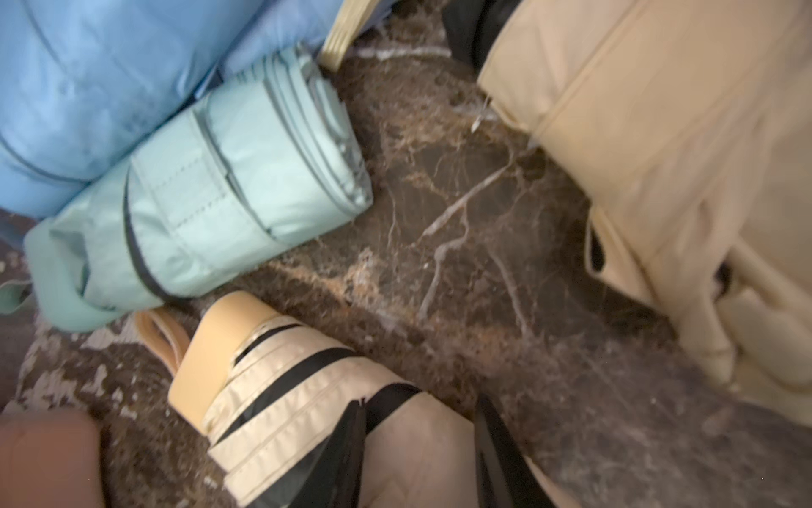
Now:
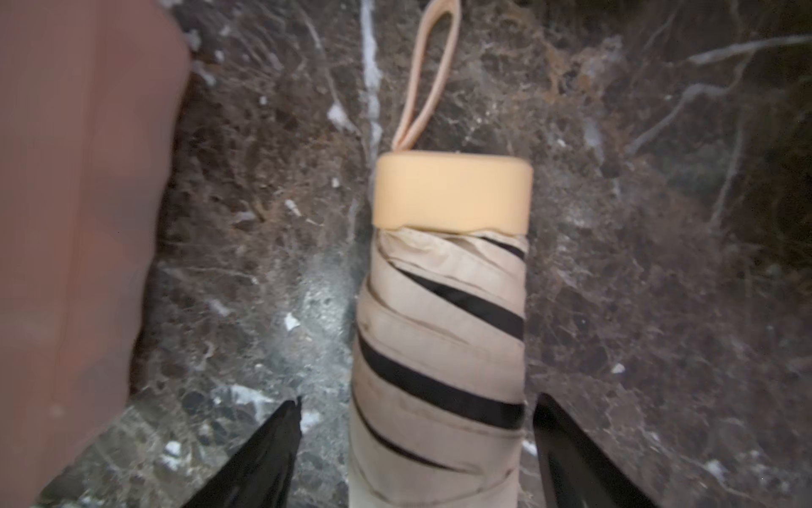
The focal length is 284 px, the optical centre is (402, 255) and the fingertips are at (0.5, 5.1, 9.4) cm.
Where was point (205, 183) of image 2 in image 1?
[150, 490]
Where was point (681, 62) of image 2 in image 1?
[419, 239]
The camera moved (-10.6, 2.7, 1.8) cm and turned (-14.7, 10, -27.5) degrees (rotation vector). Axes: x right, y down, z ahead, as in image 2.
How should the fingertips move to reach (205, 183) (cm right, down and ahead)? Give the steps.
In image 1: (150, 490)
Lens distortion: small
Without the rotation = (150, 490) rotated by (14.7, -10, 27.5) degrees = (9, 268)
Disparity in x = 9 - 205 = -196 px
Pixels from centre = 9 - 402 = -393 px
Depth = (focal length * move right - pixels from centre * move ahead) / disparity = (284 * (-10.6) - (-393) * 1.8) / (-196) = (-3010.4 - (-707.4)) / (-196) = -2303 / (-196) = 11.8 cm
Right of the camera: about -8.2 cm
Down from the camera: about -2.8 cm
From the fingertips = (right, down, depth) - fingertips = (-8.2, -2.8, 11.8) - (0.5, 5.1, 9.4) = (-8.7, -7.9, 2.4) cm
If I closed now, would that point be between the fingertips? no
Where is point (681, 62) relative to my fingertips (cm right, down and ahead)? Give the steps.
In image 1: (419, 239)
Lens distortion: small
Without the rotation = (419, 239) rotated by (14.7, -10, 27.5) degrees = (394, 164)
Disparity in x = 394 - 681 = -287 px
Pixels from centre = 394 - 402 = -8 px
Depth = (focal length * move right - pixels from centre * move ahead) / disparity = (284 * (-10.6) - (-8) * 1.8) / (-287) = (-3010.4 - (-14.4)) / (-287) = -2996 / (-287) = 10.4 cm
Right of the camera: about 10.2 cm
Down from the camera: about -6.6 cm
From the fingertips = (right, down, depth) - fingertips = (10.2, -6.6, 10.4) - (0.5, 5.1, 9.4) = (9.7, -11.7, 1.0) cm
If I closed now, would that point be between the fingertips? no
